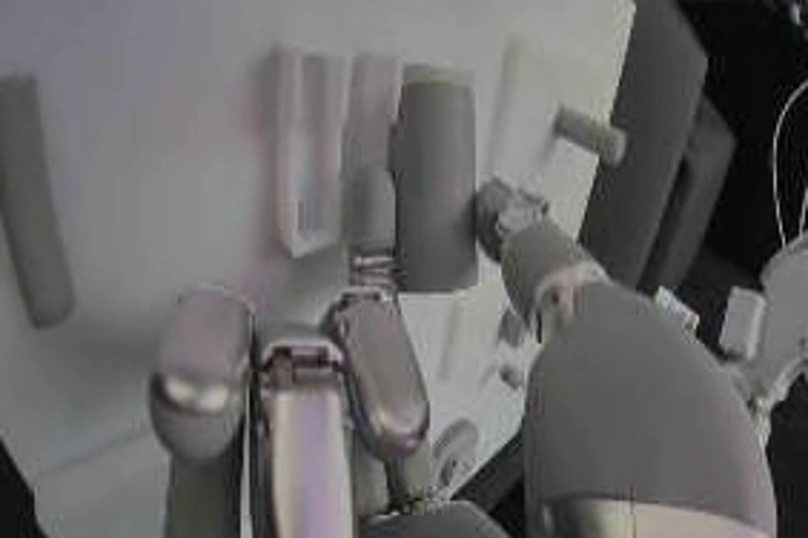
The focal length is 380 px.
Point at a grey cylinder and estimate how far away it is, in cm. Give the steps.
Position in the image: (436, 130)
Edge pixels: (396, 180), (474, 179)
Span in pixels = √((474 − 396)² + (180 − 179)²) = 78 px
Actual span ≈ 2.6 cm
Distance = focal length × actual span / span in pixels = 380 × 2.6 / 78 = 12.7 cm
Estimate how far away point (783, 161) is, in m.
2.043
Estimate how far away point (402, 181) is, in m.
0.129
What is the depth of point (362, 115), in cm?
13.2
